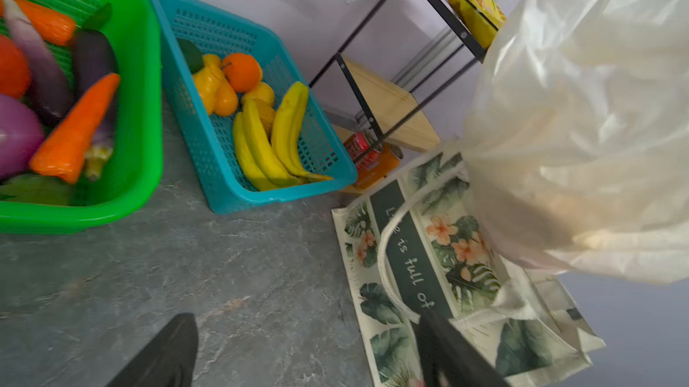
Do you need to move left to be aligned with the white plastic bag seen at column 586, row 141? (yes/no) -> no
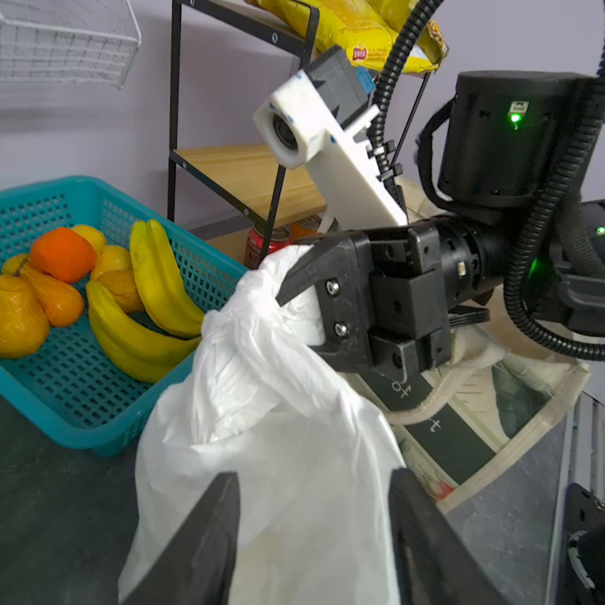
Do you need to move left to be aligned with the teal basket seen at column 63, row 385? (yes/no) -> yes
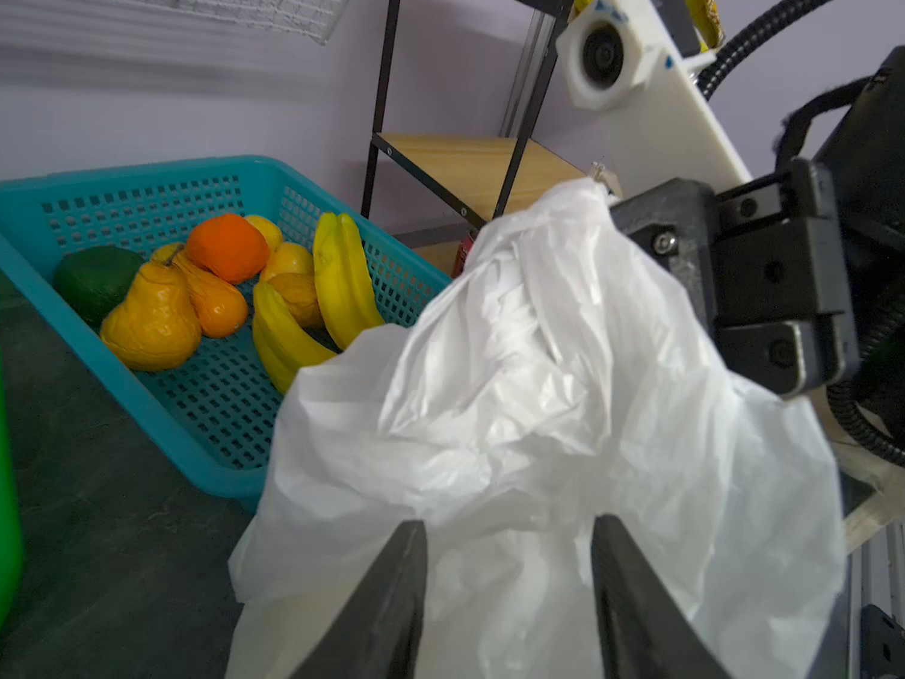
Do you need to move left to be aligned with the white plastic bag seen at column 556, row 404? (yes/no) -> no
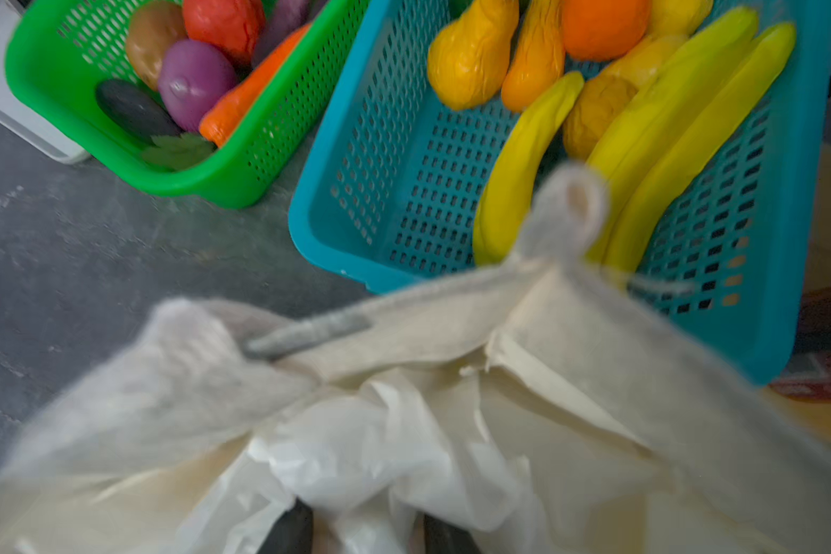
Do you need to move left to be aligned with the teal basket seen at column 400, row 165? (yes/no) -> no
